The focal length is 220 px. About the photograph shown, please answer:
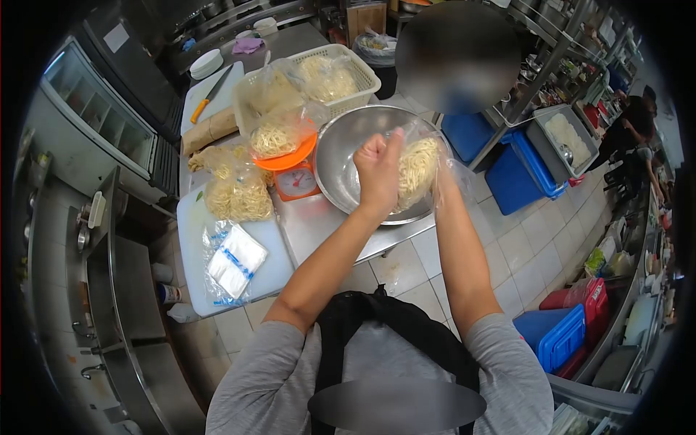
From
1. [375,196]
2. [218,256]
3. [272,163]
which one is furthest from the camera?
[218,256]

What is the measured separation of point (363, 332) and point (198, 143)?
31.56 inches

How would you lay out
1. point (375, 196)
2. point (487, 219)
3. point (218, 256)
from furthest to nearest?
1. point (487, 219)
2. point (218, 256)
3. point (375, 196)

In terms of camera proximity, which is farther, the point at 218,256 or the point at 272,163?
the point at 218,256

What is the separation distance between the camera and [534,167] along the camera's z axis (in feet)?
3.151

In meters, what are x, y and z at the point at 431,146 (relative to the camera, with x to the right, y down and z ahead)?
(0.122, -0.108, 0.310)

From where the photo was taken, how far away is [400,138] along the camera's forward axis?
0.277 meters

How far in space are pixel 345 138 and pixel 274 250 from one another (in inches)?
12.59

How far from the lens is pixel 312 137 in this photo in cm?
45.7

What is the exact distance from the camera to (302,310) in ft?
0.988

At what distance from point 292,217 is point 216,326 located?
1370 millimetres

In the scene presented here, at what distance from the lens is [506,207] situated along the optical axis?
1.399 m

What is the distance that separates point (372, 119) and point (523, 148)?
1.131 meters

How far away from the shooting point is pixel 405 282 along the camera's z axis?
1334 millimetres

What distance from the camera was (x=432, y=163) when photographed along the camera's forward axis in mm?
314

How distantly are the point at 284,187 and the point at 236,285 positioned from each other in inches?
11.18

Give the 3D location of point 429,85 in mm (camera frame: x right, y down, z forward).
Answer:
(638, -1087, 1506)

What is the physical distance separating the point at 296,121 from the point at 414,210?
324 millimetres

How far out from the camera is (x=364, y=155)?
282 millimetres

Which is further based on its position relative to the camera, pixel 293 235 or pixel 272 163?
pixel 293 235

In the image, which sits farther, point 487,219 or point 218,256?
point 487,219

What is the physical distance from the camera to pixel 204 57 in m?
0.775

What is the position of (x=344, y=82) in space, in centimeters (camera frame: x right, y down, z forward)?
(-2.3, -42.3, 60.5)
